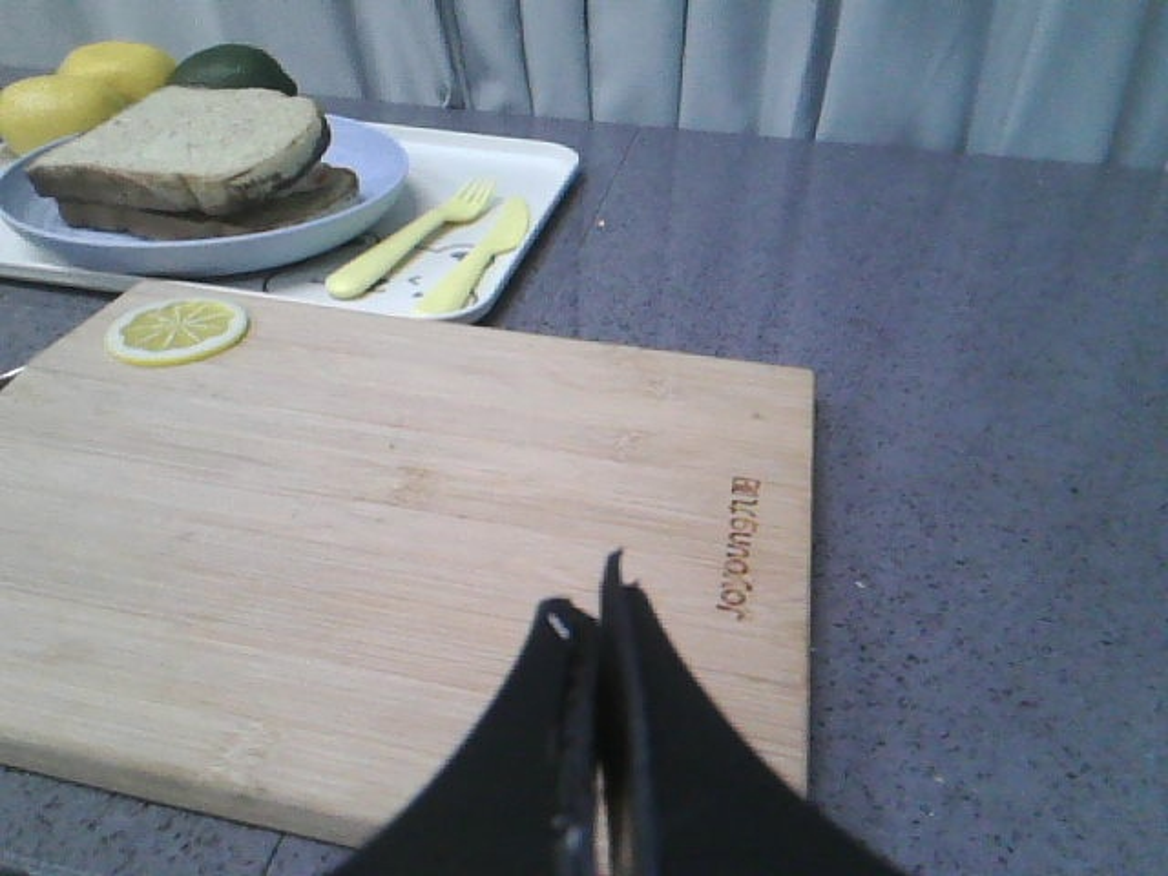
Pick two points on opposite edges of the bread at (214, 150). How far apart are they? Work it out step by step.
Physical size ≈ 14.7 cm
Edge pixels: (62, 145), (321, 155)
Apparent size = √((321 - 62)² + (155 - 145)²) = 259 px
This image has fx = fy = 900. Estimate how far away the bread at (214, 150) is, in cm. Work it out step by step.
Depth = focal length · physical size / apparent size = 900 · 14.7 / 259 = 51.1 cm
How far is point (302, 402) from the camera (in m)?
0.368
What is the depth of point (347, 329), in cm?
41.7
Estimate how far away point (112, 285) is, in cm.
46.3
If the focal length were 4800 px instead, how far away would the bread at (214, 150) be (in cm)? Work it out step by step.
Depth = focal length · physical size / apparent size = 4800 · 14.7 / 259 = 272.4 cm
